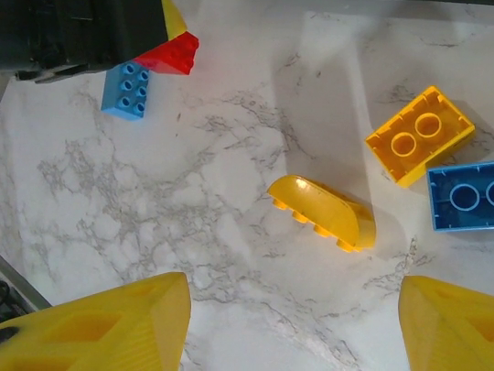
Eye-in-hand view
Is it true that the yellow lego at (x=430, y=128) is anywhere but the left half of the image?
yes

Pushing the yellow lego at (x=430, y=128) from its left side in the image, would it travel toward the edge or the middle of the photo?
the edge

